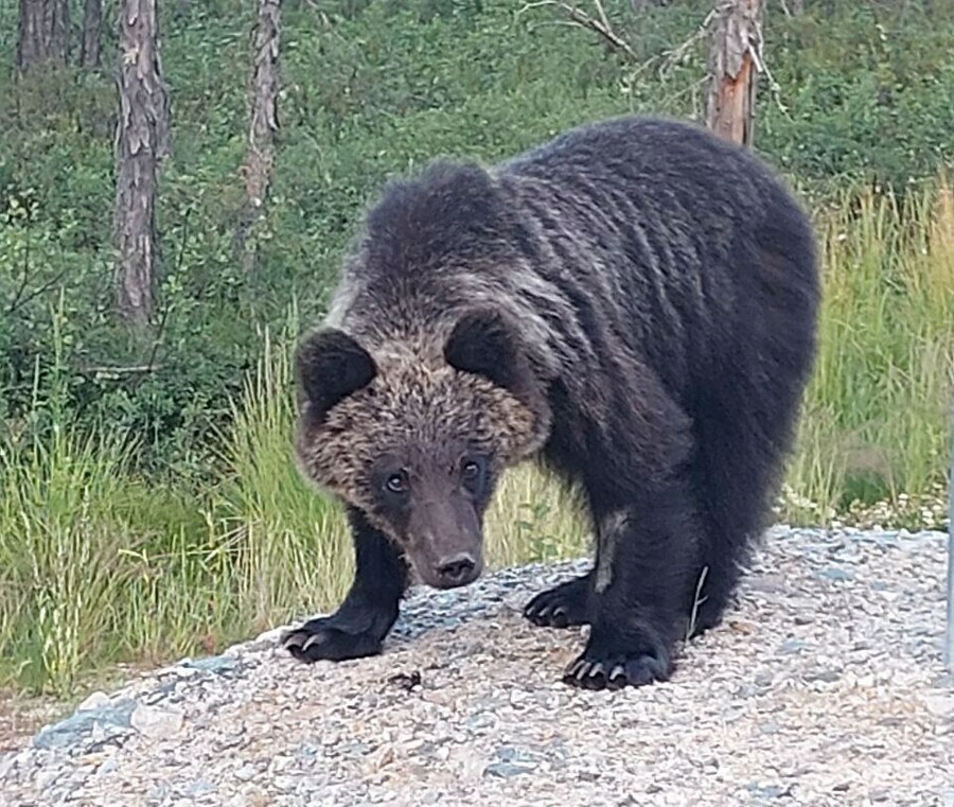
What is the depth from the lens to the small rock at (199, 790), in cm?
489.1
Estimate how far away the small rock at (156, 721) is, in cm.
538.3
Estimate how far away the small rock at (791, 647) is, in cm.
542.6
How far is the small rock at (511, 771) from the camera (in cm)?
464.8
